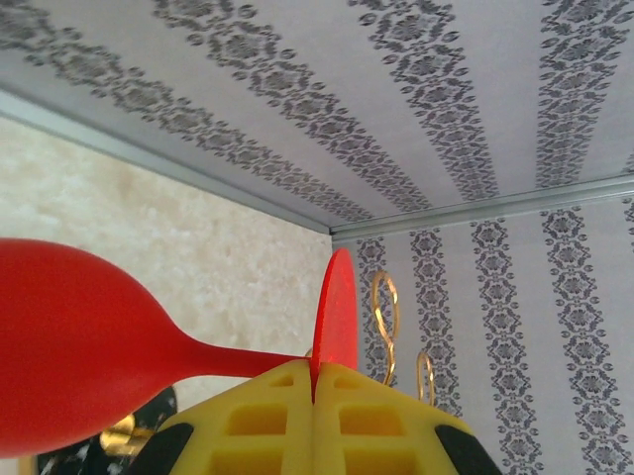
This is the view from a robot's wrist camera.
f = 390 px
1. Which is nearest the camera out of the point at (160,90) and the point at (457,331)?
Closer: the point at (160,90)
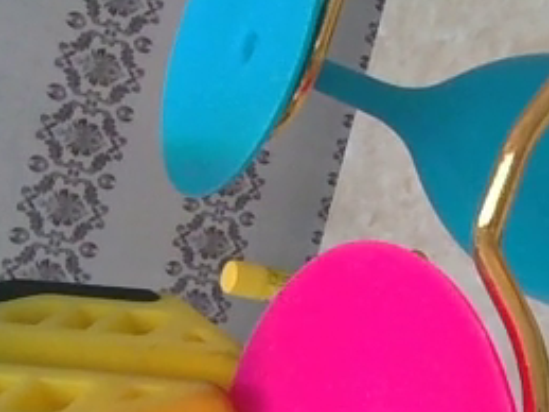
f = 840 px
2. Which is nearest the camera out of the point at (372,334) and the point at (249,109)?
Closer: the point at (372,334)
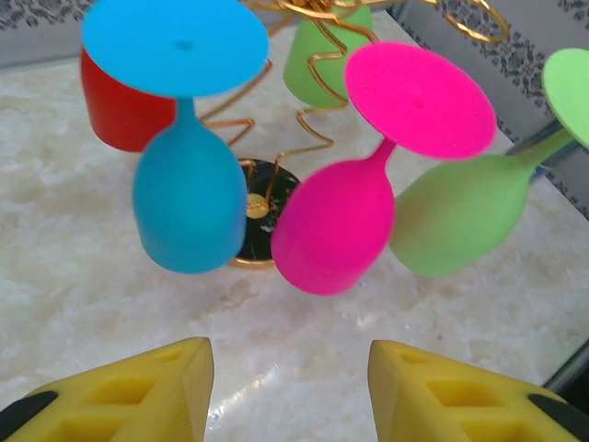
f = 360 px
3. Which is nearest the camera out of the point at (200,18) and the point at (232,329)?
Closer: the point at (200,18)
